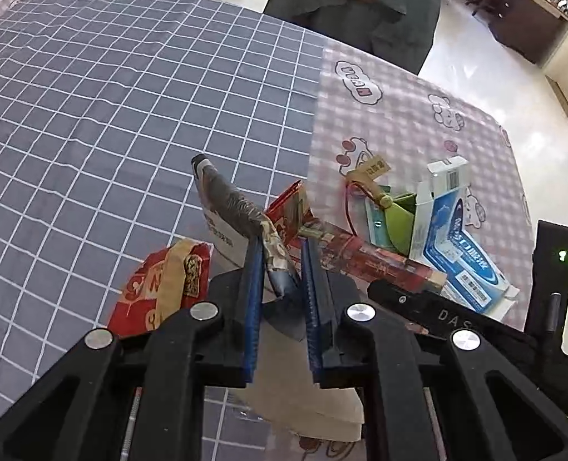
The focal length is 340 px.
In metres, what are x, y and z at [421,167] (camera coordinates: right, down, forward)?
(0.178, -0.077, 0.414)

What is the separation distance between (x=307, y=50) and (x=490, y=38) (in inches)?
138.66

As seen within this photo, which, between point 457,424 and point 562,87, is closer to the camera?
point 457,424

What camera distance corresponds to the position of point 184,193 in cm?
32.0

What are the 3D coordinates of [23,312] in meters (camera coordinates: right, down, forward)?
(-0.219, 0.084, 0.227)

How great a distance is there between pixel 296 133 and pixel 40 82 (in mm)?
344

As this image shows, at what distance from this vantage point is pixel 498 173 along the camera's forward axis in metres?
0.45

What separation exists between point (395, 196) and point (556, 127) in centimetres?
291.3

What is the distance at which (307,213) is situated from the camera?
1.083 feet

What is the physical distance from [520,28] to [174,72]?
153.74 inches

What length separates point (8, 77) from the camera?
0.32m

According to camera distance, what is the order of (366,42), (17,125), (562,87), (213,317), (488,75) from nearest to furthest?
(213,317), (17,125), (366,42), (488,75), (562,87)

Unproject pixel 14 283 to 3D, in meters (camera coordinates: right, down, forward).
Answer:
(-0.235, 0.062, 0.234)

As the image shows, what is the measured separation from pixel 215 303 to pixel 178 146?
293mm

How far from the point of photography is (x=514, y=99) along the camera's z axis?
6.985 ft

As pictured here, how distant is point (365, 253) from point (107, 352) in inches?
9.93

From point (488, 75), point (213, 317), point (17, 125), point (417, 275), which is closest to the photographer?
point (213, 317)

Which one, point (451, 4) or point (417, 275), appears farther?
point (451, 4)

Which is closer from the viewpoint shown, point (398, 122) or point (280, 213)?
point (280, 213)

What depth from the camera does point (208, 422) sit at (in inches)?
9.19

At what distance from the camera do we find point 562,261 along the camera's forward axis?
15.6 cm

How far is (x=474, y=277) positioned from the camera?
325 mm

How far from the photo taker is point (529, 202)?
5.120ft
